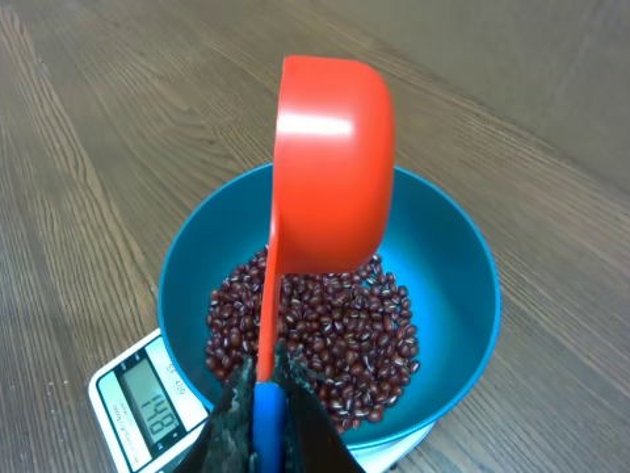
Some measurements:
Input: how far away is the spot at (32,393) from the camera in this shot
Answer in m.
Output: 0.280 m
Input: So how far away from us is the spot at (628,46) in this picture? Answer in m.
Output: 0.330 m
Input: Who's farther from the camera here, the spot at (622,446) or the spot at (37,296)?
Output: the spot at (37,296)
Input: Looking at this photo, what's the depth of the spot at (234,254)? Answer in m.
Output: 0.277 m
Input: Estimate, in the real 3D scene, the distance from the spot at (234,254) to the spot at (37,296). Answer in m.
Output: 0.183 m
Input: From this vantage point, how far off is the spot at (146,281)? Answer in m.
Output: 0.334 m
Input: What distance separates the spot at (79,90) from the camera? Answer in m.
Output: 0.506 m
